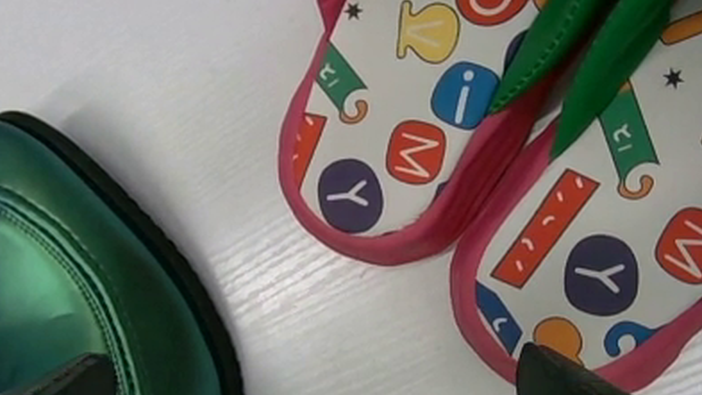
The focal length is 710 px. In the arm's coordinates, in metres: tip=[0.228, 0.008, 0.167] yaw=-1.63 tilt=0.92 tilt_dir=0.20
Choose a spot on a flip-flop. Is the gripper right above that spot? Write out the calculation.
Flip-flop: pixel (693, 161)
Going straight down, the gripper lands at: (439, 320)
Error right in the picture: about 0.089 m
Error up in the picture: about 0.054 m
Picture right, in the arm's axes = (cos(yaw), sin(yaw)) = (cos(-1.63), sin(-1.63)) = (-0.059, -0.998)
Picture up, in the arm's axes = (-sin(yaw), cos(yaw)) = (0.998, -0.059)
Move = error right * picture right + error up * picture up = 0.089 * (-0.059, -0.998) + 0.054 * (0.998, -0.059) = (0.049, -0.092) m
Goal = tip + move = (0.228, 0.008) + (0.049, -0.092) = (0.277, -0.084) m
Length of the move = sqrt(0.049^2 + (-0.092)^2) = 0.104 m
Lined up (within 0.02 m)? 0.104 >= 0.02, so no
